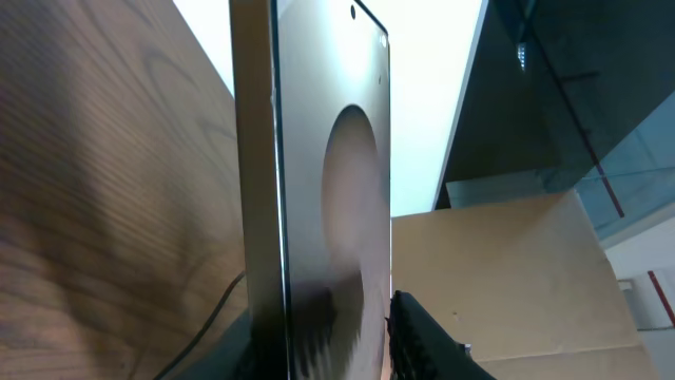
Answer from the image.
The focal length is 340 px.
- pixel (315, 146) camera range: 0.077m
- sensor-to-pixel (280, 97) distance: 0.063m
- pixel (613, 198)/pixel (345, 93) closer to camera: Pixel (345, 93)
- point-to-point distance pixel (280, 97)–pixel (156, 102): 0.312m
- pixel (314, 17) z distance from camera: 0.075m
